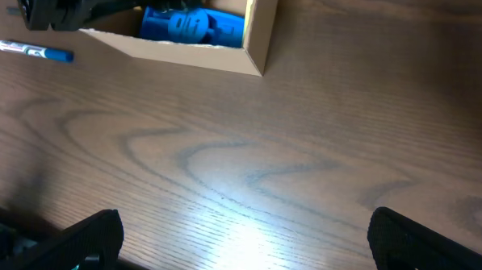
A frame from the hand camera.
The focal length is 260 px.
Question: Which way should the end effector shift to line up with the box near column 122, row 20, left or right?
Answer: left

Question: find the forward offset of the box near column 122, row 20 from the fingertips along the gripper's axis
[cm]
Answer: 29.5

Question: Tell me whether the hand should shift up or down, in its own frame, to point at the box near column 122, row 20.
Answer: up

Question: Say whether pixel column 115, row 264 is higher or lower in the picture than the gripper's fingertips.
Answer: lower

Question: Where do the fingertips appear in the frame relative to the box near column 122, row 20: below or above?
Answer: below

